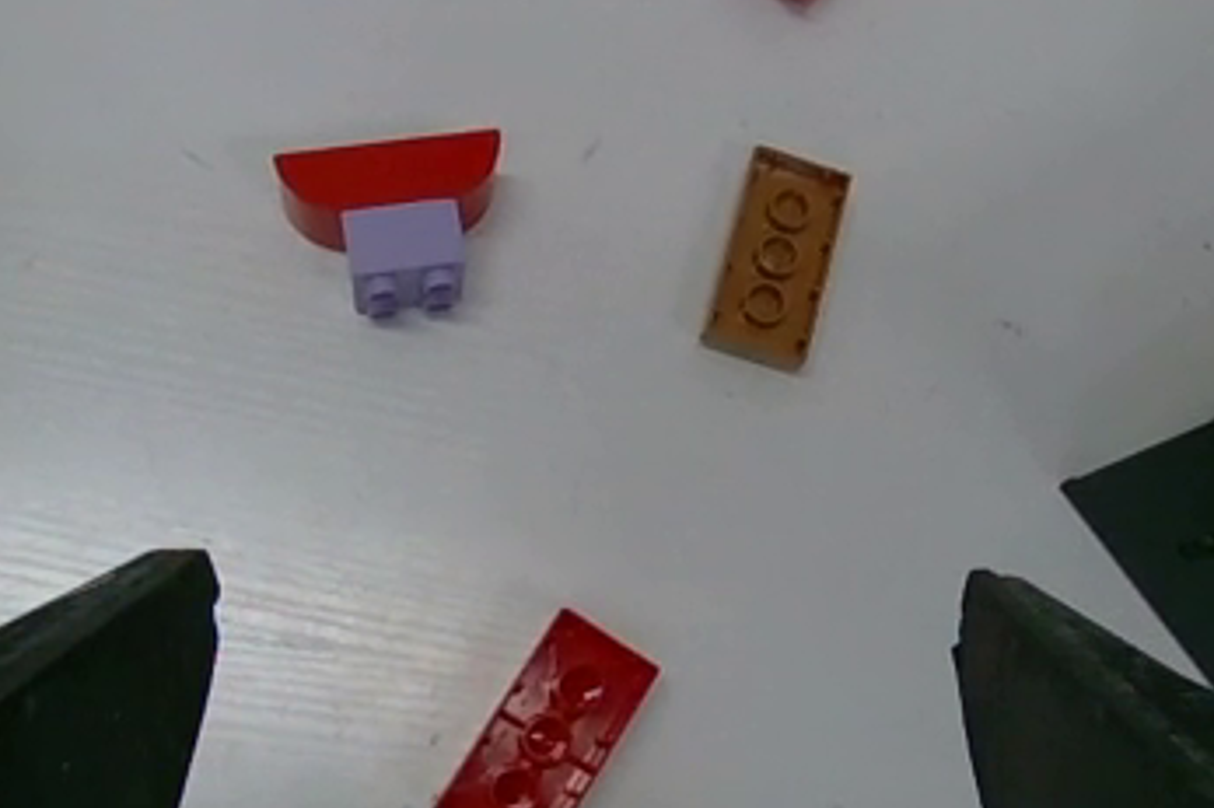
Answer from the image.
To place the orange-brown lego at [792, 197] at the purple brick at [404, 250], which direction across the image would it travel, left or right?
left
Check this for me: is the orange-brown lego at [792, 197] wider than 0.02 m? (Y/N)
Y
Estimate the width of the purple brick at [404, 250]: is it below 0.018 m? (Y/N)
N
In comparison with the orange-brown lego at [792, 197], is the red lego at [558, 722] positioned left or right in the photo?
left
To drag the red lego at [558, 722] across to the purple brick at [404, 250], does it go up or down in the image?
up
Hey, in this wrist-cam shot, is the red lego at [558, 722] down or up from the orange-brown lego at [792, 197]?
down
